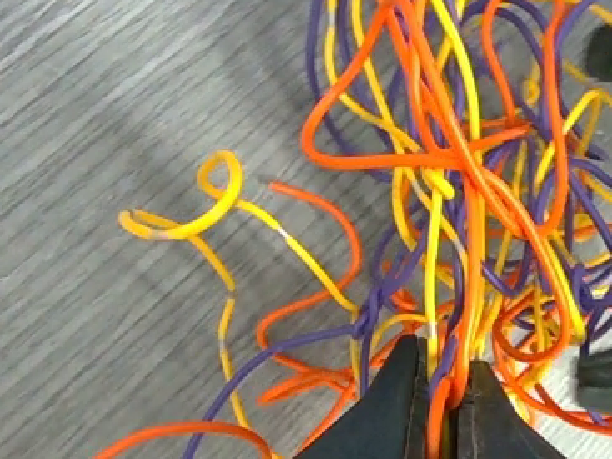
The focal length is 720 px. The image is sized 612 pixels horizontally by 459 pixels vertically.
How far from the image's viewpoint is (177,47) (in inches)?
6.59

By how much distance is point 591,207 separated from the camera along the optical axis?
0.164 m

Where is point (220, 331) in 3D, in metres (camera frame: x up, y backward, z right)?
(-0.024, -0.173, -0.019)

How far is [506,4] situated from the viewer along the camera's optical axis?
187mm

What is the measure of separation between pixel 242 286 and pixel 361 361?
33 millimetres

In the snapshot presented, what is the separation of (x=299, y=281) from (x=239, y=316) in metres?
0.016

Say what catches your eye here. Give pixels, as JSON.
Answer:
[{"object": "cables", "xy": [476, 212]}]

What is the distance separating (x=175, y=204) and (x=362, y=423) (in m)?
0.084

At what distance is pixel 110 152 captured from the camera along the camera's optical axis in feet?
0.542

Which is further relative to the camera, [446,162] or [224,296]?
[224,296]

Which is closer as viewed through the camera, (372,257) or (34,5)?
(34,5)

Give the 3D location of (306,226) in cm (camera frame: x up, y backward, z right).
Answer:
(0.1, -17.7, 0.1)

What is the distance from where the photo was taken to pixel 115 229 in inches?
6.55

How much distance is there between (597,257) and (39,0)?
0.448 feet

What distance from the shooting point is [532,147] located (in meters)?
0.164

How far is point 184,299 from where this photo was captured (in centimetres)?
17.1

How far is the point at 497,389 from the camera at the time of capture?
111 mm

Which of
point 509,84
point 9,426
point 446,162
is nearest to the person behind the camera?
point 446,162
